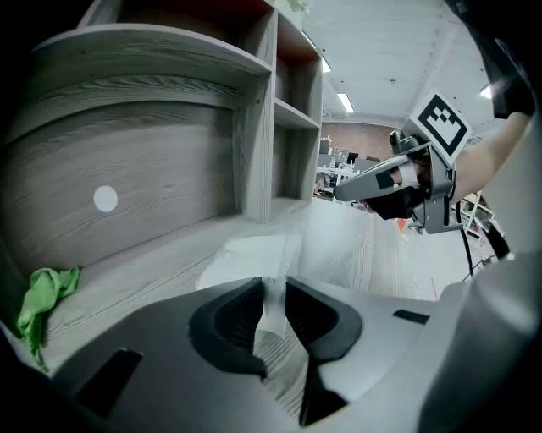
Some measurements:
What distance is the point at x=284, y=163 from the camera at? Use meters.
0.484m
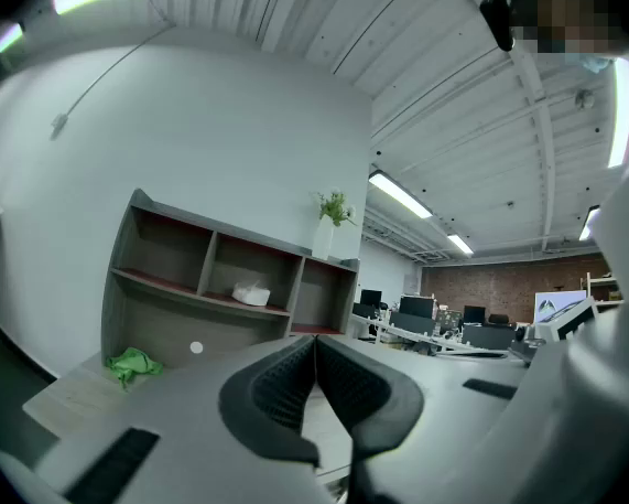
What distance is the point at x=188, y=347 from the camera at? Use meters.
0.477m
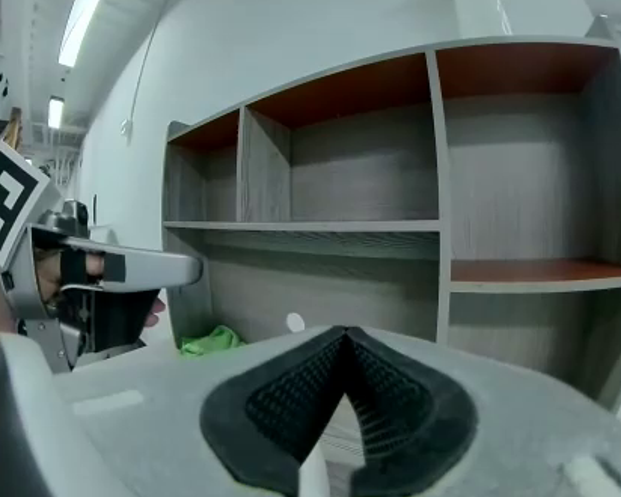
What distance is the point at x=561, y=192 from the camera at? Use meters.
0.202m
